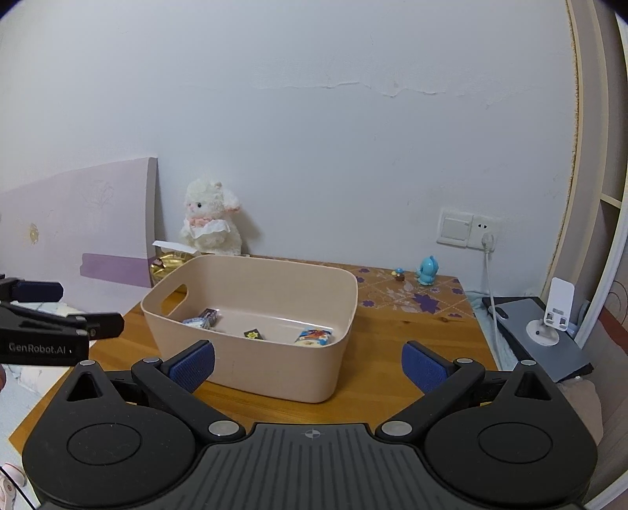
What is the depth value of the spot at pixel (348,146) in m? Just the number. 0.644
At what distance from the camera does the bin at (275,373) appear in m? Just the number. 0.341
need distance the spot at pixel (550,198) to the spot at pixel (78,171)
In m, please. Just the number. 1.486
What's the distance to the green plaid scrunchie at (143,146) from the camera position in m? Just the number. can't see any green plaid scrunchie
